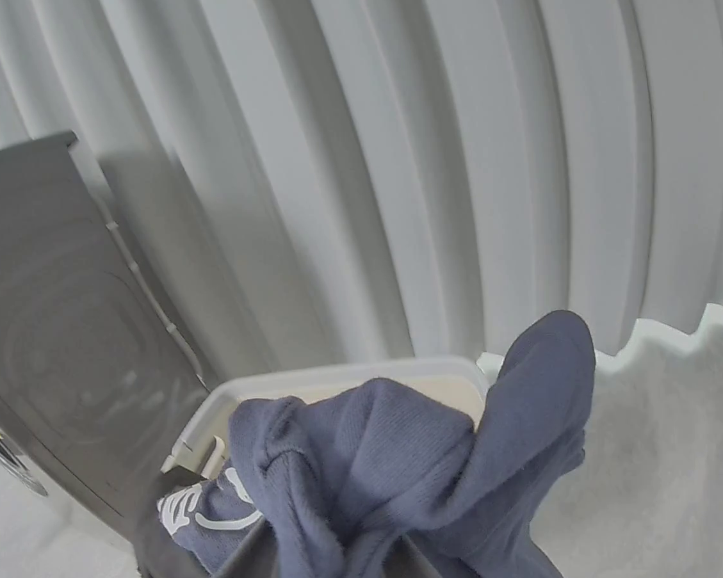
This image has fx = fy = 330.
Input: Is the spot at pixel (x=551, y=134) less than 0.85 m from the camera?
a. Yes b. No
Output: a.
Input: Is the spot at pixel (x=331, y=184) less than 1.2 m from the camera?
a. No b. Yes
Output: b.
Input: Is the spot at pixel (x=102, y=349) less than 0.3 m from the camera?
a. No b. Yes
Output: a.
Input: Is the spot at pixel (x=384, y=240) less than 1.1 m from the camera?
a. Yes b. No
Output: a.
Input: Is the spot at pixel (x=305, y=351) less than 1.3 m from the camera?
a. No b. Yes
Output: b.
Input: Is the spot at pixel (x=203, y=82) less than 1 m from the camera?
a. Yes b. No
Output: a.
